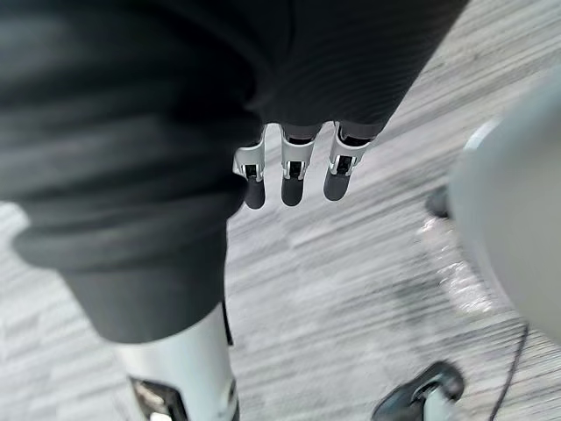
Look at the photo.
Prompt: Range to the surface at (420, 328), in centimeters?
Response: 47.7 cm.

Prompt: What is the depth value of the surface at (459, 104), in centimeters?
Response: 50.2 cm or so.

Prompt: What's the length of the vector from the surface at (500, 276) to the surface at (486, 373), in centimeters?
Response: roughly 35.7 cm

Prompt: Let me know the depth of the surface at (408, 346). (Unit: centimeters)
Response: Maybe 47.8 cm.

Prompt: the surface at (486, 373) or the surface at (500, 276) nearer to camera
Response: It looks like the surface at (500, 276) is nearer.

